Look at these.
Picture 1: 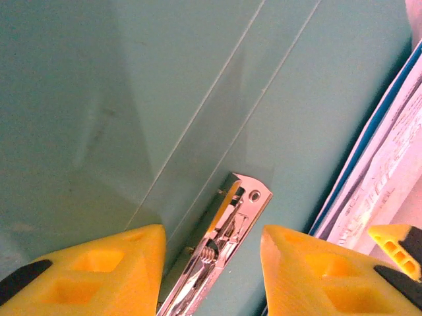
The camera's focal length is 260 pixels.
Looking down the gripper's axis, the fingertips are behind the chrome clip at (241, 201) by 0.5 in.
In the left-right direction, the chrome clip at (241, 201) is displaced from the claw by 0.4 in right.
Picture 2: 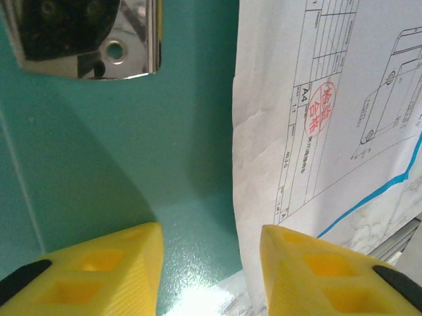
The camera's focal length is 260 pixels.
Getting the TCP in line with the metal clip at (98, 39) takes 1.0 in left and 2.7 in up.
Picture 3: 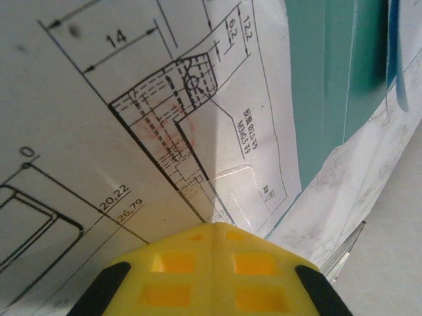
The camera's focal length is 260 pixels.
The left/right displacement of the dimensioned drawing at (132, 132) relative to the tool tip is 0.7 in left.
